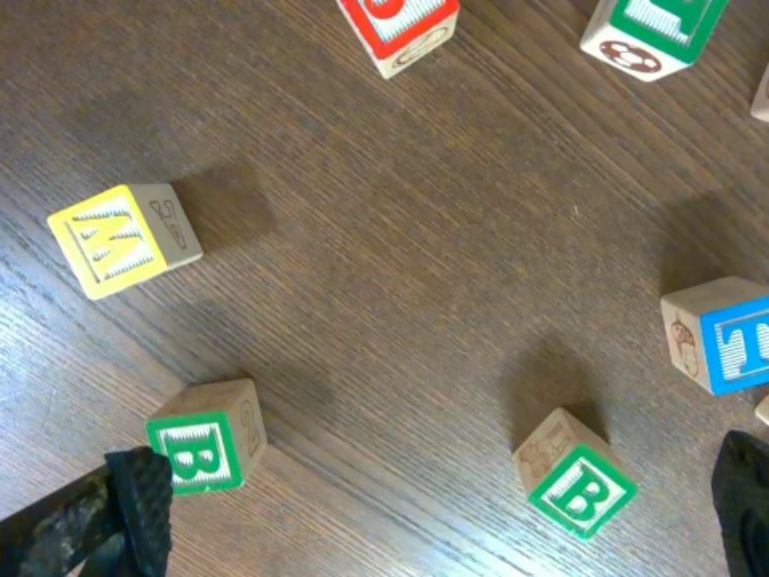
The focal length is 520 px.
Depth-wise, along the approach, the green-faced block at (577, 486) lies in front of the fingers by 0.065 m.
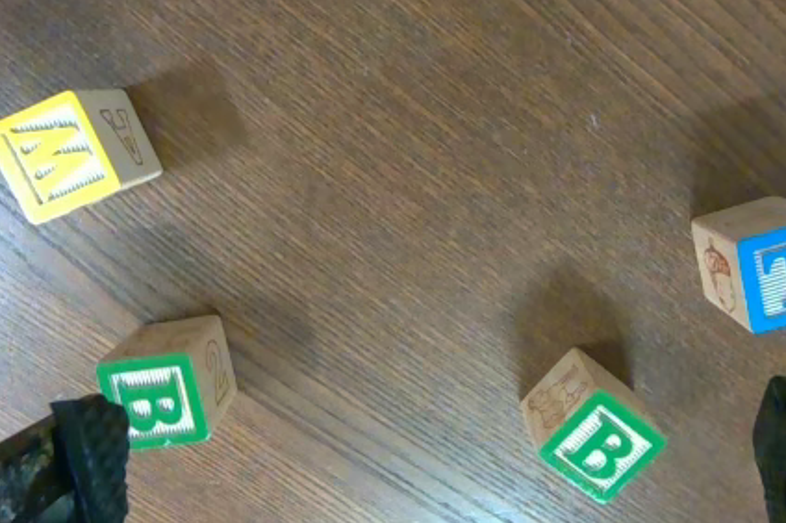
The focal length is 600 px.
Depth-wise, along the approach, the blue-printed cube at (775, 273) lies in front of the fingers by 0.080 m.
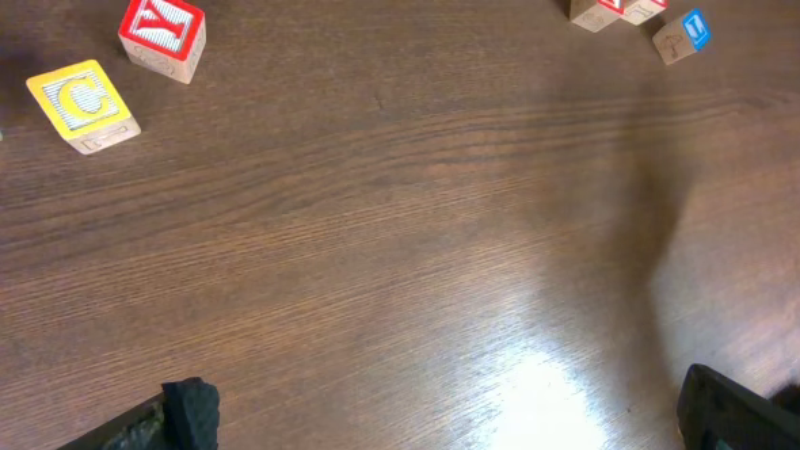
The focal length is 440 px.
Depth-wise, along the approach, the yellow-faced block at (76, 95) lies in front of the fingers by 0.141 m.
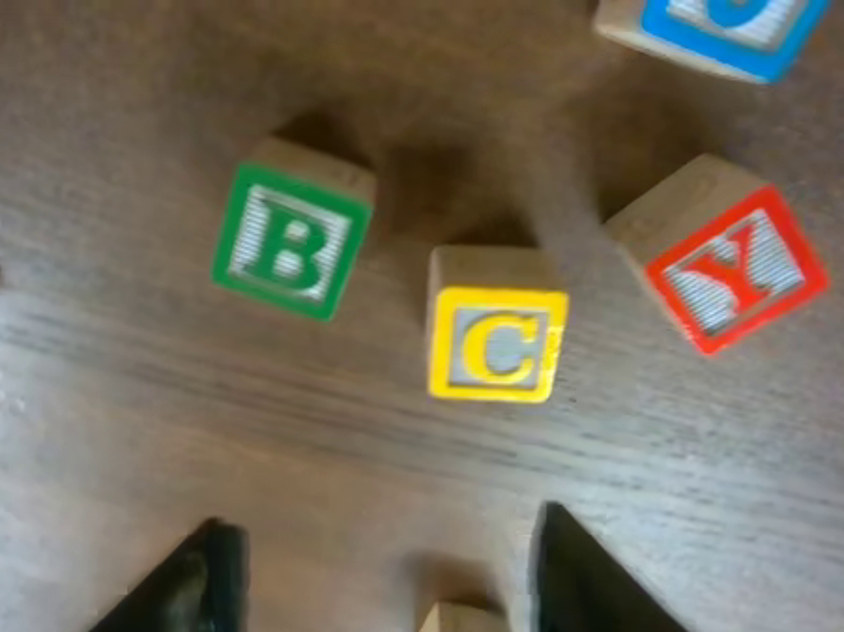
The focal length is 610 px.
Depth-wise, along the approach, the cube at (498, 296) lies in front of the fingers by 0.058 m.
